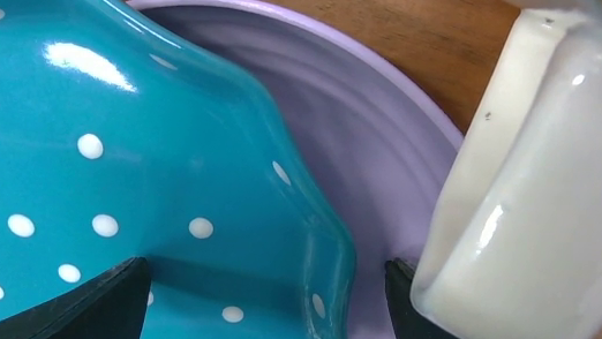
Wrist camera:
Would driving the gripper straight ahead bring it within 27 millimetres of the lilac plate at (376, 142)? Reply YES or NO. NO
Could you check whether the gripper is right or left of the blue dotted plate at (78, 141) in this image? right
